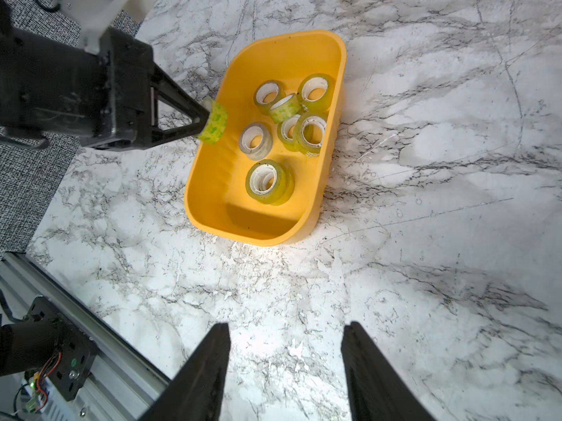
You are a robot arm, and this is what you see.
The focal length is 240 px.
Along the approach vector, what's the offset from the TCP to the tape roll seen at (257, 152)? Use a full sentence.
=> The approach depth from the fingertips to the tape roll seen at (257, 152) is about 25.8 cm.
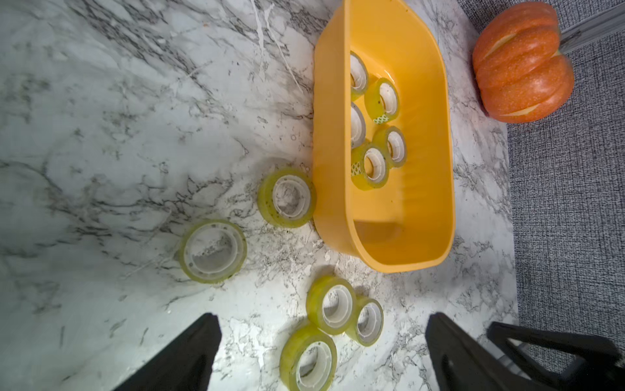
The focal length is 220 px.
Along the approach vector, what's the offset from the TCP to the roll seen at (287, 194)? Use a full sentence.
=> The approach depth from the fingertips to the roll seen at (287, 194) is about 10.2 cm.
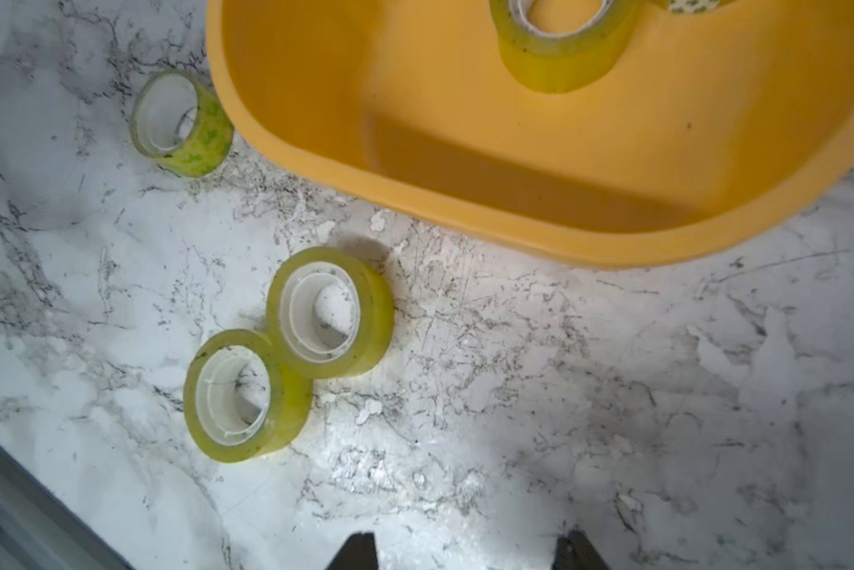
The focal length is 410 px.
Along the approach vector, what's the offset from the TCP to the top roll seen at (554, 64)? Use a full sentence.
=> The approach depth from the fingertips to the top roll seen at (554, 64) is about 10.2 cm.
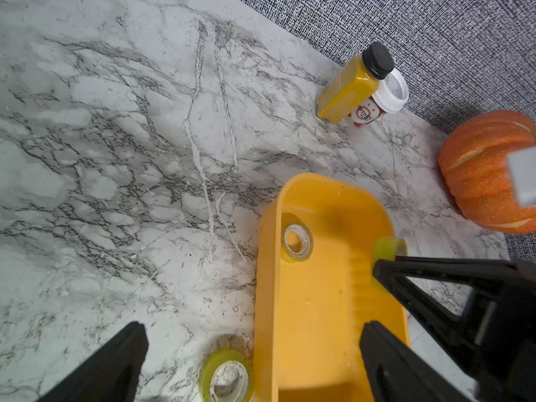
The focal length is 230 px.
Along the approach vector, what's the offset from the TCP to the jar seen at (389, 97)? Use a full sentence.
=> The approach depth from the fingertips to the jar seen at (389, 97) is about 28.2 cm.
